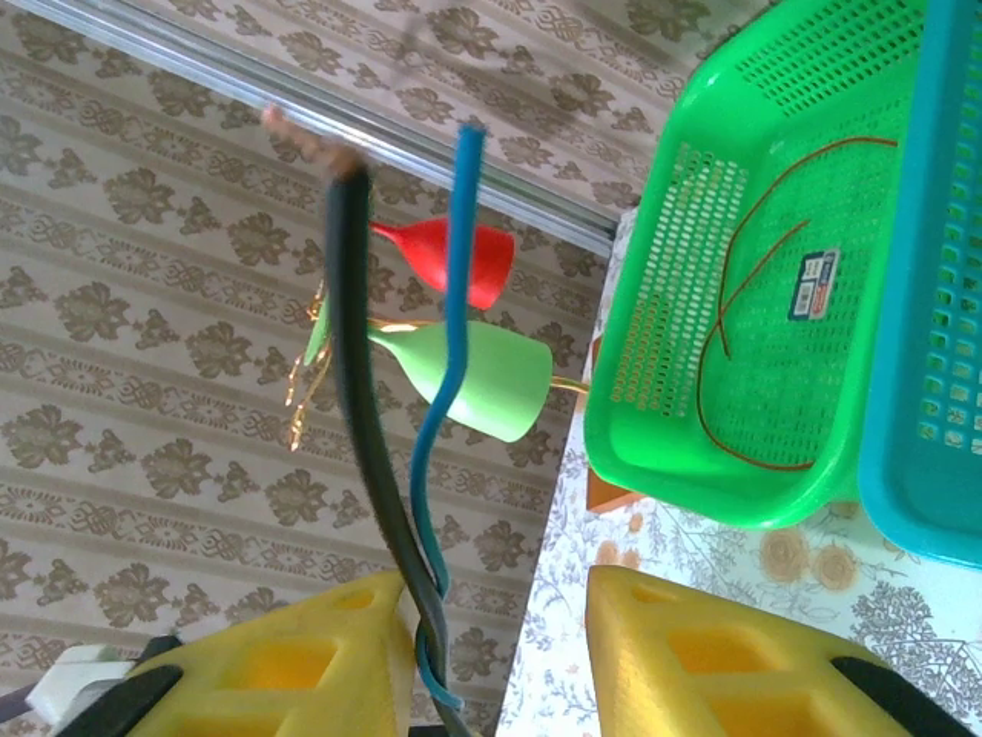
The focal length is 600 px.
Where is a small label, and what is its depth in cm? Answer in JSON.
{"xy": [820, 267], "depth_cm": 45.1}
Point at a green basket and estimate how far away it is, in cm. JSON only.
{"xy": [820, 72], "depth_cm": 46.6}
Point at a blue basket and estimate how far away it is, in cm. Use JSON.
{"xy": [922, 438], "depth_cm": 25.8}
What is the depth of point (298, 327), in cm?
73.1
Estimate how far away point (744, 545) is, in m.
0.445
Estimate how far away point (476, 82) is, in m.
0.644
